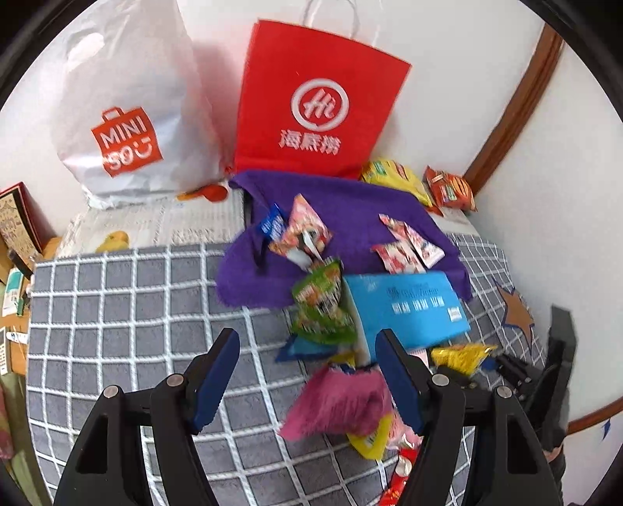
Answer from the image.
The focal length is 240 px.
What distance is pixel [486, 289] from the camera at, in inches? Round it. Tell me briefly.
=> 15 inches or so.
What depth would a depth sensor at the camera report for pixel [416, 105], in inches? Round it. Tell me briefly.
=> Approximately 16 inches.
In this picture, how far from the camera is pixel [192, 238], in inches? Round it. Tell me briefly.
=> Approximately 11 inches.
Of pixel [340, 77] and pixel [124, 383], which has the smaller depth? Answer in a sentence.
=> Pixel [124, 383] is closer to the camera.
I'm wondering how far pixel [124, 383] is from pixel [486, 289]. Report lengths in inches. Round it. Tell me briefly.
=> About 23 inches apart.
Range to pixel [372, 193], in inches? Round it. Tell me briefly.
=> 16 inches from the camera.
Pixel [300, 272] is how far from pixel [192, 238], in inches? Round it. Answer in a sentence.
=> I get 6 inches.
